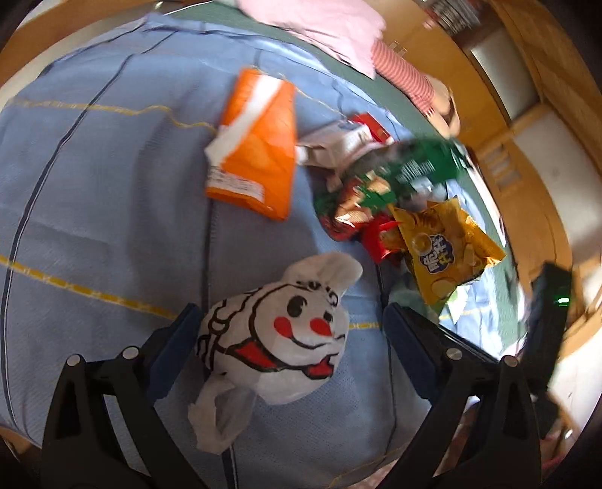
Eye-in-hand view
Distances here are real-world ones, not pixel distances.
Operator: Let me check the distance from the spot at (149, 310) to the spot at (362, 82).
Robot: Looks like 67.3 cm.
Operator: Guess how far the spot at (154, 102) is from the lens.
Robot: 16.2 cm from the camera.
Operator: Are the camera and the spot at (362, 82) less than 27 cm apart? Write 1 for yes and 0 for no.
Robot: 0
